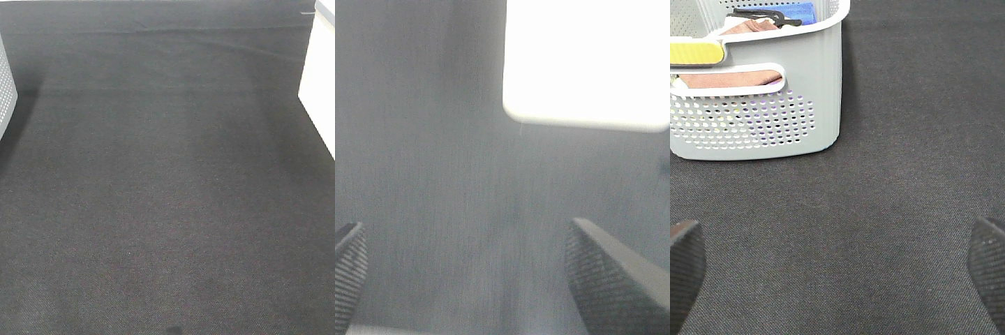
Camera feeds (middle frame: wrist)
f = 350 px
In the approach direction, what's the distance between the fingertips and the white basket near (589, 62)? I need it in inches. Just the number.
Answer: 10.0
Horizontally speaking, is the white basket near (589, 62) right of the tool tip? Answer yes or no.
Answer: Yes.
